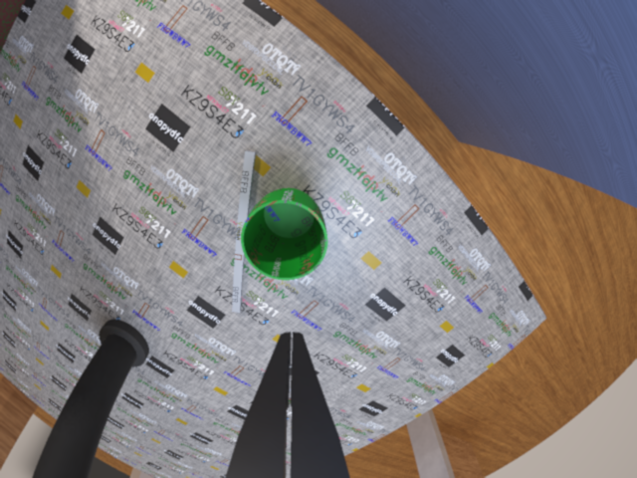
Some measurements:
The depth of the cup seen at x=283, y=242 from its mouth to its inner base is 7.2 centimeters.
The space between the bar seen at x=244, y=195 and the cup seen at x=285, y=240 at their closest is 1.5 centimeters.
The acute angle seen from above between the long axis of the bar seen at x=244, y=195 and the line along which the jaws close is 78 deg.
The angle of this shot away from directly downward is 24 deg.
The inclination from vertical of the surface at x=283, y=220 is 90 deg.
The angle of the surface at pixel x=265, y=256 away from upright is 3 deg.
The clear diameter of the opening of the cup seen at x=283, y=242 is 7.1 centimeters.
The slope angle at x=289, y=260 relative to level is 86 deg.
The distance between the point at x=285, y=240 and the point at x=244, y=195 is 6.6 centimeters.
